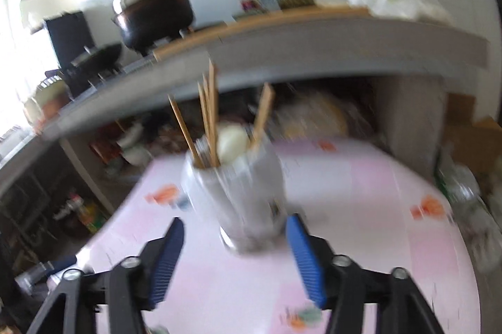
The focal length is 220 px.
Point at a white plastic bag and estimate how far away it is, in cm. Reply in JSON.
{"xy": [243, 193], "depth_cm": 23.8}
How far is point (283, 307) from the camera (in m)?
0.241
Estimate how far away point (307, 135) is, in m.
0.542
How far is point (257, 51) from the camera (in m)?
0.339
